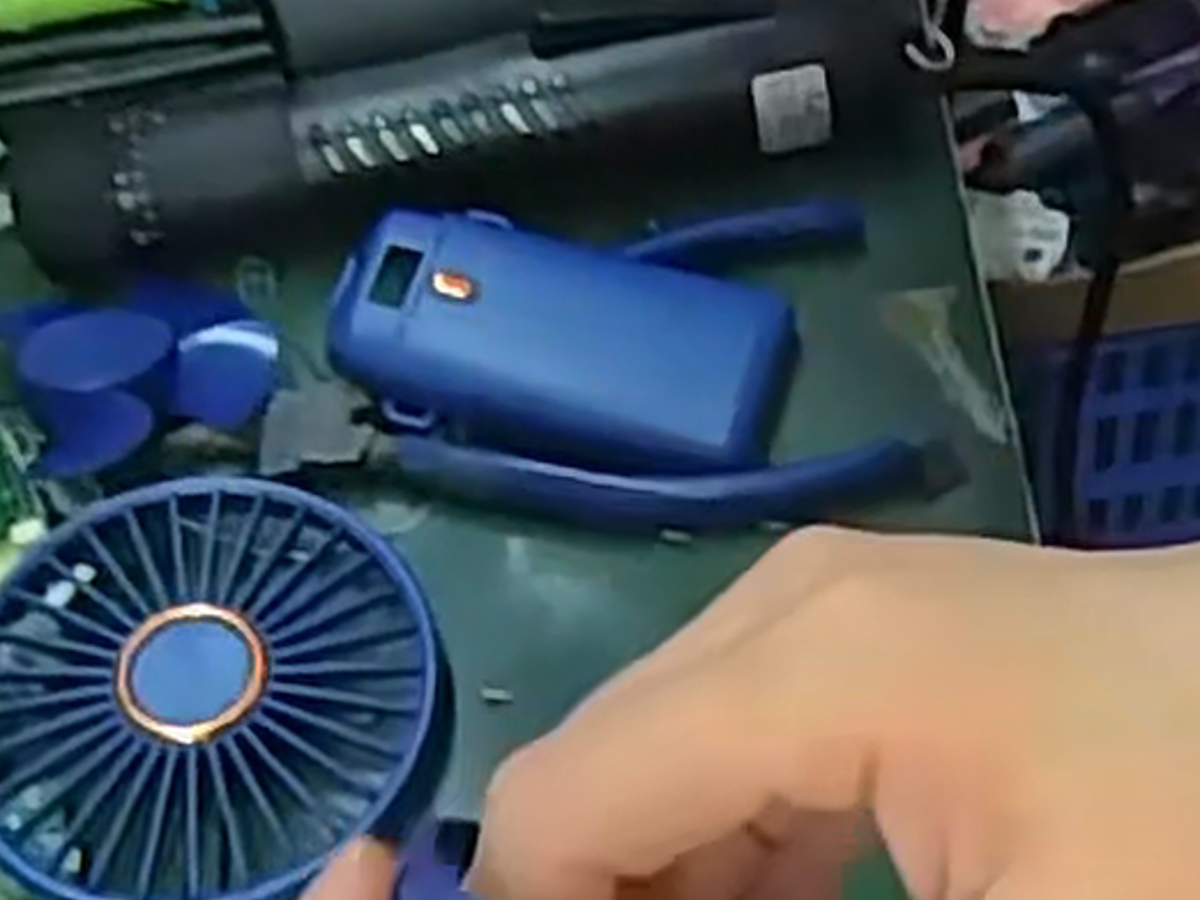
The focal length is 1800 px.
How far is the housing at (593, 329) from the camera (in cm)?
37.6
